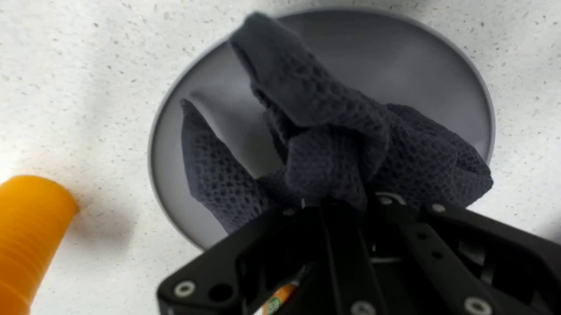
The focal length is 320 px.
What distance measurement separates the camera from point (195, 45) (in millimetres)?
204

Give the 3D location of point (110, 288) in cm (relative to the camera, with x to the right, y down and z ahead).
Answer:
(-19.3, 15.1, 35.7)

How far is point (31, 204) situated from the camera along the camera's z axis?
0.239m

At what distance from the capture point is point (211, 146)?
148 millimetres

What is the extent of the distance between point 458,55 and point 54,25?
0.809ft

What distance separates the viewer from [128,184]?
0.269 meters

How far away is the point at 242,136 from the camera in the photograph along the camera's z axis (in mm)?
243

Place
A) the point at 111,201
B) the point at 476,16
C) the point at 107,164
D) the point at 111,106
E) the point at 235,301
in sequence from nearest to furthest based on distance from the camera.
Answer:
the point at 235,301, the point at 476,16, the point at 111,106, the point at 107,164, the point at 111,201

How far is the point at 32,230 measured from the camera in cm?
22.8

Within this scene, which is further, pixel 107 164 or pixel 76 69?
pixel 107 164

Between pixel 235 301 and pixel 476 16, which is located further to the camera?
pixel 476 16

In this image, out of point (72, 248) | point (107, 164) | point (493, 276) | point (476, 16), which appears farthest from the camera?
point (72, 248)

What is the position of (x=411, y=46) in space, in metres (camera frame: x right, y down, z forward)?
(0.080, -0.067, 0.201)

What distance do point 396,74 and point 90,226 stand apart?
293 millimetres

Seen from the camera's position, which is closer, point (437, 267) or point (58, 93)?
point (437, 267)

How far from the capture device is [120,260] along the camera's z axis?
1.077 feet

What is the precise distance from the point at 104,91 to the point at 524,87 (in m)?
0.298

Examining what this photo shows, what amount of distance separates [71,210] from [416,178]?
0.274 meters

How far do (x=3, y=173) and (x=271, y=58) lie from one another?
10.45 inches

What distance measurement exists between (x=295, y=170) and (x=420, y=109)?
14.7cm

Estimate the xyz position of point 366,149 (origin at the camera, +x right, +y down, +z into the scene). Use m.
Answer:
(0.035, -0.002, 0.135)

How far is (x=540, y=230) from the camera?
0.330 meters

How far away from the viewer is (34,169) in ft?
0.838
